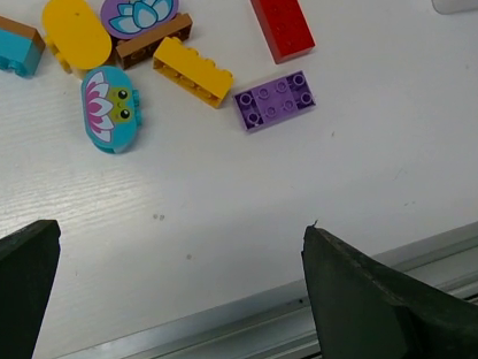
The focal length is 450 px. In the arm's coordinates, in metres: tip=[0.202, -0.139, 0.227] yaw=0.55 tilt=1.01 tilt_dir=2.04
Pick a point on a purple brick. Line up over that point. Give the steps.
Purple brick: at (274, 101)
Spot straight below the gripper: (154, 237)
Offset right in the image ~ 0.093 m
Offset up in the image ~ 0.110 m
Image right, in the arm's axes = (cos(yaw), sin(yaw)) = (cos(0.55), sin(0.55)) = (0.853, 0.523)
Image up, in the arm's axes = (-sin(yaw), cos(yaw)) = (-0.523, 0.853)
Move = offset right * image right + offset up * image up = 0.093 * (0.853, 0.523) + 0.110 * (-0.523, 0.853) = (0.022, 0.142) m
Goal = tip + move = (0.202, -0.139) + (0.022, 0.142) = (0.224, 0.003) m
Distance to move = sqrt(0.022**2 + 0.142**2) = 0.144 m
Already lined up (within 0.02 m)? 0.144 >= 0.02, so no
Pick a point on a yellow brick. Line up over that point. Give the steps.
Yellow brick: at (179, 63)
Spot straight below the gripper: (154, 237)
Offset right in the image ~ 0.016 m
Offset up in the image ~ 0.132 m
Image right, in the arm's axes = (cos(yaw), sin(yaw)) = (cos(0.55), sin(0.55)) = (0.853, 0.523)
Image up, in the arm's axes = (-sin(yaw), cos(yaw)) = (-0.523, 0.853)
Move = offset right * image right + offset up * image up = 0.016 * (0.853, 0.523) + 0.132 * (-0.523, 0.853) = (-0.055, 0.121) m
Goal = tip + move = (0.202, -0.139) + (-0.055, 0.121) = (0.147, -0.018) m
Distance to move = sqrt((-0.055)**2 + 0.121**2) = 0.133 m
Already lined up (within 0.02 m)? 0.133 >= 0.02, so no
